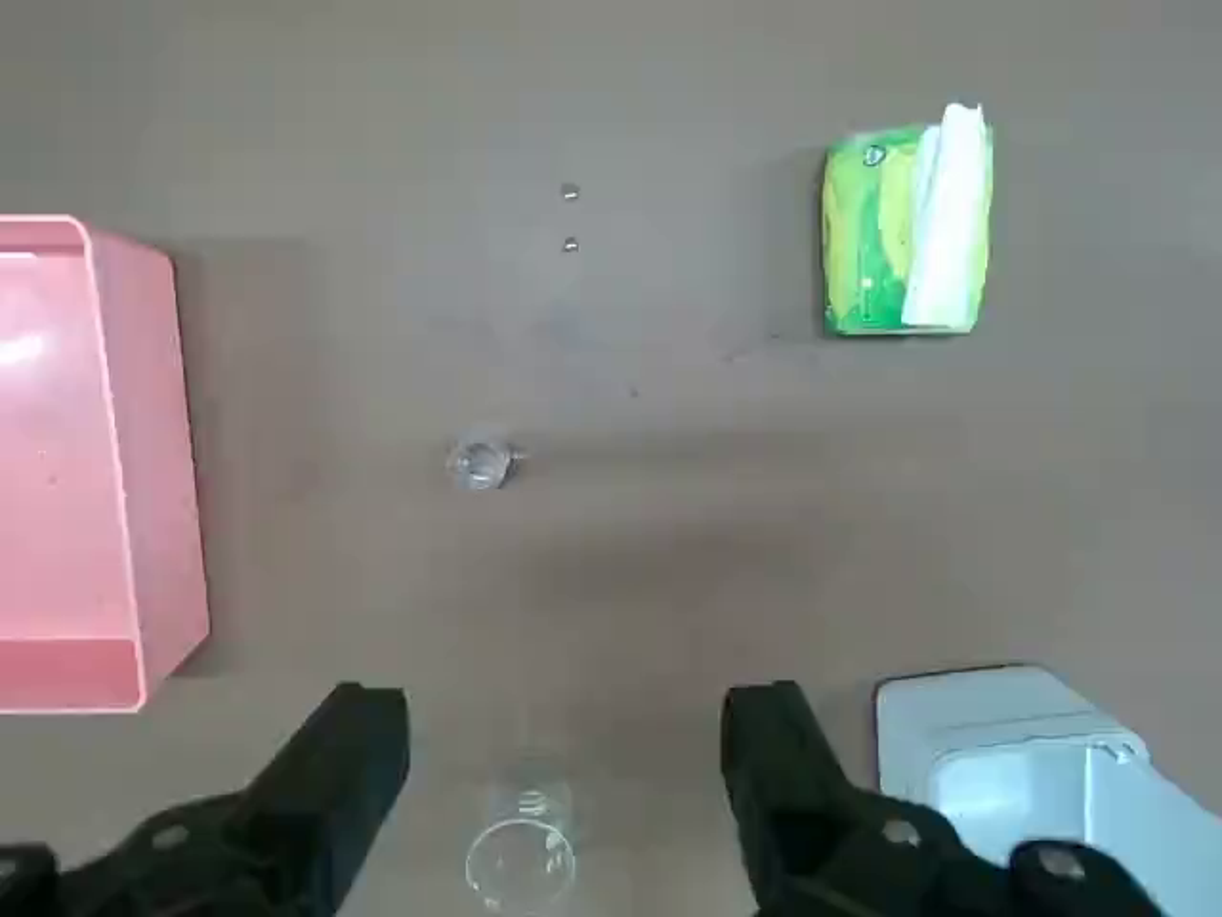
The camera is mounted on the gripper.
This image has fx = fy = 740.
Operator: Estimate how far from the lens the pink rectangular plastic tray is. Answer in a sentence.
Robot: That's 58 cm.
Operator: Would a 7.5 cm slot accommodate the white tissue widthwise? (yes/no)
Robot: Yes.
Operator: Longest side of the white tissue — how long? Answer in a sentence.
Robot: I'd guess 13 cm.
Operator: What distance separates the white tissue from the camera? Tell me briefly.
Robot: Roughly 44 cm from the viewpoint.
